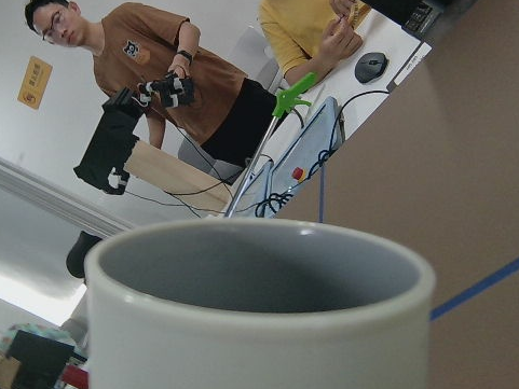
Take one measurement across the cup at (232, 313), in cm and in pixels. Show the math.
Actual size ≈ 7.2 cm
Opposite edges: (89, 313), (428, 313)
Size in the image = 428 - 89 = 339 px
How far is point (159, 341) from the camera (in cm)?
9.2
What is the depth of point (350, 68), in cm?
132.5
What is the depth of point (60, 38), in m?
2.165
